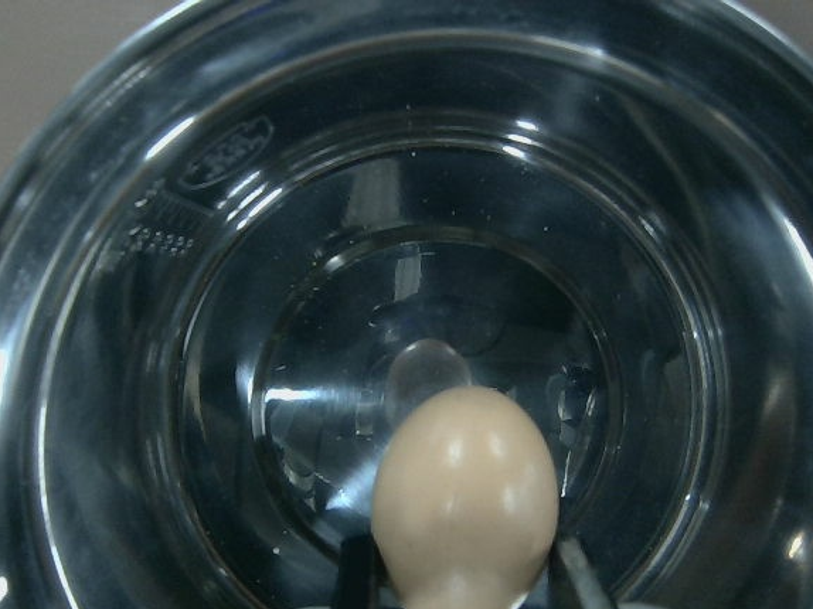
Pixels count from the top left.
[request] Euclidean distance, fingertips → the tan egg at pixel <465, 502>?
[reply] 3.4 centimeters
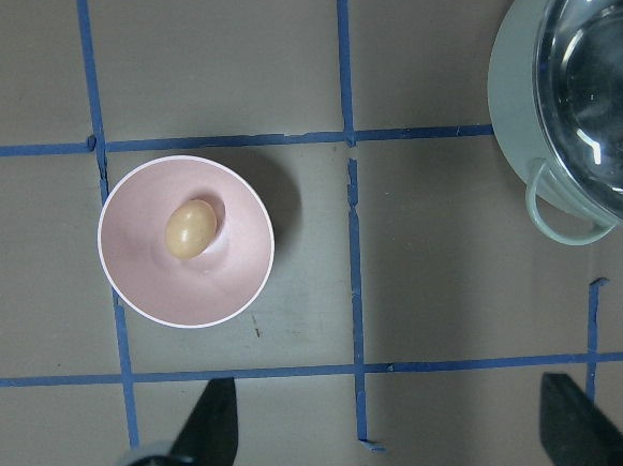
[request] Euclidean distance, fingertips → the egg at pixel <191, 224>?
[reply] 32.7 centimeters
